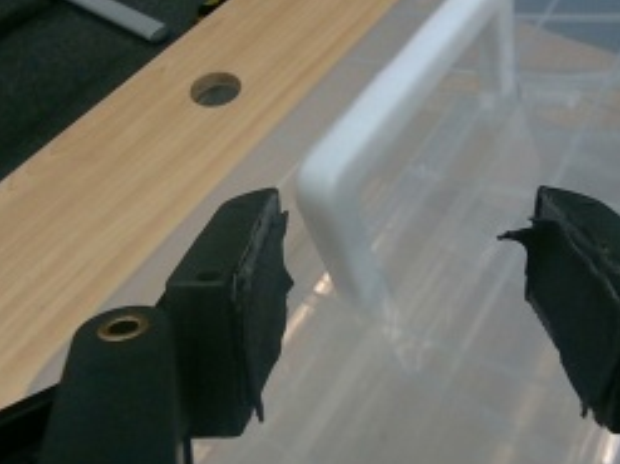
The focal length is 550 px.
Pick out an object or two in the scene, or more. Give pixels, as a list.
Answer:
- handle (390, 126)

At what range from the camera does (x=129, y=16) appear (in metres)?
1.70

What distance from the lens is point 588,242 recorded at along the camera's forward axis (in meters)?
0.09

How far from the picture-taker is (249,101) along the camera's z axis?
20.90 inches

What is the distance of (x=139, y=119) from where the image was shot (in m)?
0.53

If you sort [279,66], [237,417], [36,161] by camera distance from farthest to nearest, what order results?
[279,66]
[36,161]
[237,417]

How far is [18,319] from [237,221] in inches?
15.28

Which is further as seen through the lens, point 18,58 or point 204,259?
point 18,58

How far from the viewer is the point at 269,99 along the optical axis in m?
0.53

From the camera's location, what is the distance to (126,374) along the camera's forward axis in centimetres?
6.6

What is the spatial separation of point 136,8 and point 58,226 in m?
1.53

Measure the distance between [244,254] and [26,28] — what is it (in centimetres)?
196.1

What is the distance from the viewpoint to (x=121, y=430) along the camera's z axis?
5.8cm

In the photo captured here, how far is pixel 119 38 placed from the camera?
1687mm

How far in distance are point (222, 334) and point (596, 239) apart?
0.06 m

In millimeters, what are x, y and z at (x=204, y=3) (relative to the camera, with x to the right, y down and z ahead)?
(-322, -709, 1740)

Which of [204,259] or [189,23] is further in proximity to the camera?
[189,23]

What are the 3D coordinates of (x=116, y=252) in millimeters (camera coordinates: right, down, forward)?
(-151, 16, 449)
